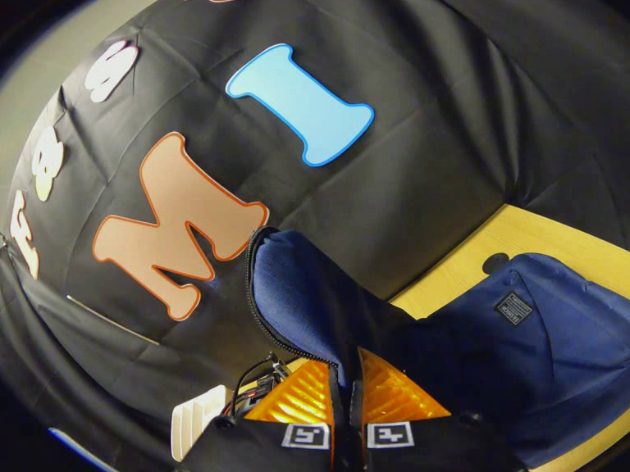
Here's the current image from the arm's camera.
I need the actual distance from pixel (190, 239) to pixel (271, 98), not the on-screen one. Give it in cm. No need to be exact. My estimate is 36 centimeters.
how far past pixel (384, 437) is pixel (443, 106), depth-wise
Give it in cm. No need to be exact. 38 centimeters, approximately.
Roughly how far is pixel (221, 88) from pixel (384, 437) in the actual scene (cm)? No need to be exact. roughly 61 centimeters
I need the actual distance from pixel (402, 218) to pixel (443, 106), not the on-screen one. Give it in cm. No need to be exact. They're about 29 centimeters apart.
